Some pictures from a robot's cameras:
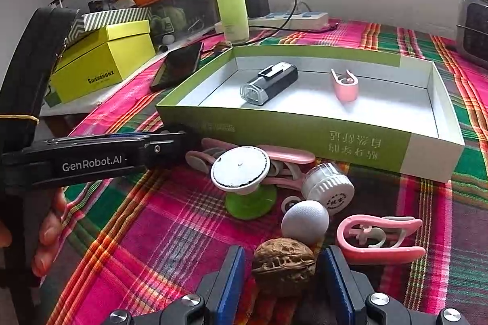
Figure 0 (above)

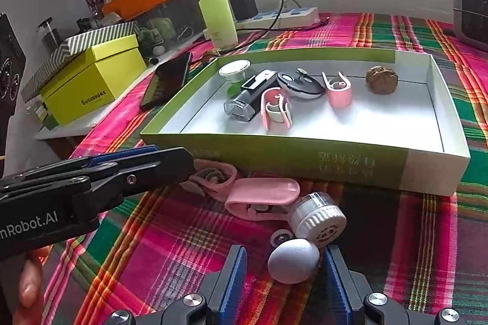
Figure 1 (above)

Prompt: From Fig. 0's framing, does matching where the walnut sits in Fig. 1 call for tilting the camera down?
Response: yes

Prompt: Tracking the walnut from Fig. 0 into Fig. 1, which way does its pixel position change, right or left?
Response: right

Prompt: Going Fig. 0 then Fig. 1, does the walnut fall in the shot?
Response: no

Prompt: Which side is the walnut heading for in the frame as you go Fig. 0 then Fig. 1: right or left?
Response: right

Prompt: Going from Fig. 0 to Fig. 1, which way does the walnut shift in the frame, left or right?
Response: right

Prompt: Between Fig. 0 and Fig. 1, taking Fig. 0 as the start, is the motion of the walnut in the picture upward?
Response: yes

